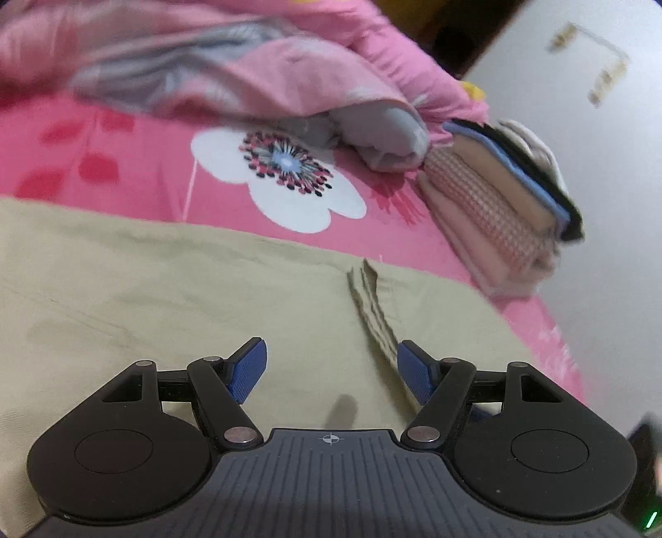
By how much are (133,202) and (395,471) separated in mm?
266

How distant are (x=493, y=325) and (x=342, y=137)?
0.364 m

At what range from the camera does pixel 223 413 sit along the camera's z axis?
0.221 ft

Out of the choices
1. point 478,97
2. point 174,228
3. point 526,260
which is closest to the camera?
point 174,228

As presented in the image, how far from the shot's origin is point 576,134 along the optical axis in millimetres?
1071

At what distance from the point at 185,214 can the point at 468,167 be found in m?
0.473

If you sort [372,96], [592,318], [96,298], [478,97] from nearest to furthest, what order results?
[96,298] → [372,96] → [478,97] → [592,318]

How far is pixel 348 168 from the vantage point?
47.9 cm

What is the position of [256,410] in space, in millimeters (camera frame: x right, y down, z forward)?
(-43, 77, 158)

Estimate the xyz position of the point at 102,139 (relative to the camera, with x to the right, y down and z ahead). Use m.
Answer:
(-0.237, -0.137, 0.231)

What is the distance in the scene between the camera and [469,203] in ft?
1.616

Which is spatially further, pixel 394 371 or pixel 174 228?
pixel 394 371

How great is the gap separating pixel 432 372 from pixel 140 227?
19.9cm

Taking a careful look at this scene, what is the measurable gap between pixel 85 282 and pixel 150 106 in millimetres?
263

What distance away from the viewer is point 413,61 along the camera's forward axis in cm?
49.5

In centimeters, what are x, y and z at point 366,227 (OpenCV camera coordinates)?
(4.3, -5.7, 39.1)

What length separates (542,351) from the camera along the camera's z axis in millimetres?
476

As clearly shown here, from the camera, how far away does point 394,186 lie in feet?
1.784

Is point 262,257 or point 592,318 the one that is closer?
point 262,257

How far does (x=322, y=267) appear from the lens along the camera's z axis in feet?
0.875

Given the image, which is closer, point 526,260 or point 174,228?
point 174,228

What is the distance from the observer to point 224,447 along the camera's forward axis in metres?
0.056

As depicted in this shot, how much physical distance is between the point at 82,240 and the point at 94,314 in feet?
0.174
